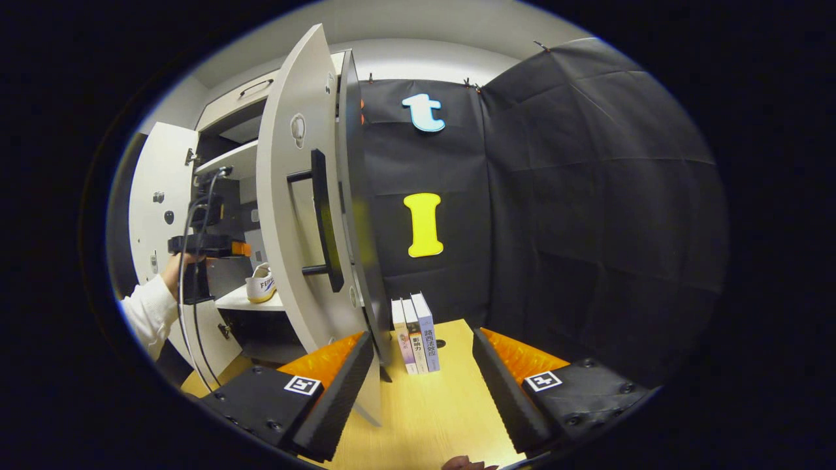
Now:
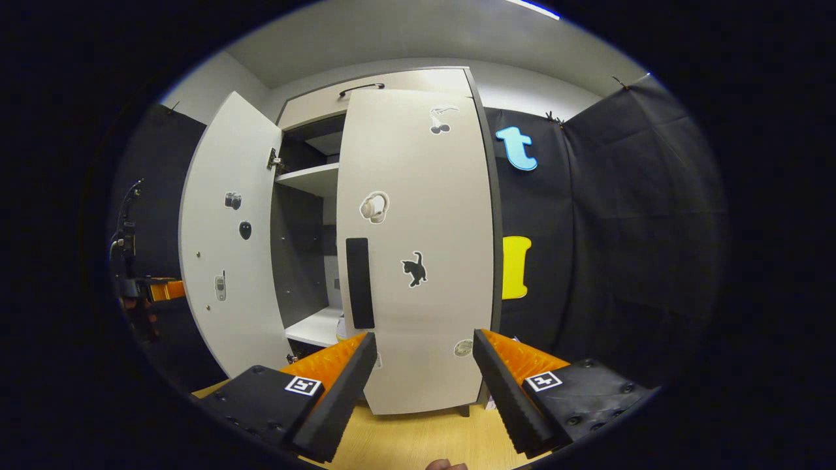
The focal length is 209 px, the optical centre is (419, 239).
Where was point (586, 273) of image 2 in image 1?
[507, 228]
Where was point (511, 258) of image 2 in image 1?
[419, 214]
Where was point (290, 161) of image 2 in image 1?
[206, 154]
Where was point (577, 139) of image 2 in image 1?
[493, 100]
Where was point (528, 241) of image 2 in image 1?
[436, 198]
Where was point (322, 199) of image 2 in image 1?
[238, 182]
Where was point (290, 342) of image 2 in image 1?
[220, 311]
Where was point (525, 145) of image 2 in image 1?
[433, 109]
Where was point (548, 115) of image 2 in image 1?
[466, 81]
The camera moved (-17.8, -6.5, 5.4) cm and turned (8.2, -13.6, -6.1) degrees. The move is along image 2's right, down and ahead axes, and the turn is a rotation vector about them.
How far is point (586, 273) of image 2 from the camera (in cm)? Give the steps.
Same point in image 1: (507, 228)
Lens distortion: too large to triangulate
Depth ≈ 75.0 cm
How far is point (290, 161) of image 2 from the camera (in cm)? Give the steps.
Same point in image 1: (206, 154)
Lens distortion: too large to triangulate
Depth ≈ 45.2 cm
